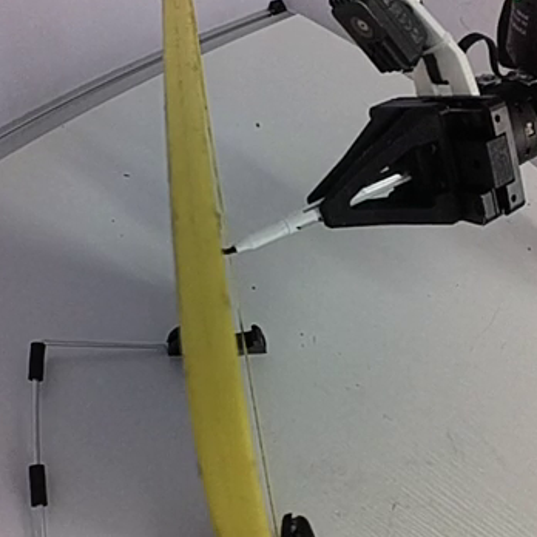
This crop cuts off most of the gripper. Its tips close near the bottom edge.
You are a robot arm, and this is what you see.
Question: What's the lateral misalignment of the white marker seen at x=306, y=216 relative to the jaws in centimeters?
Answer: right: 1.7 cm

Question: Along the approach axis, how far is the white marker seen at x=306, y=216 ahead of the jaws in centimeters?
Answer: around 19.4 cm

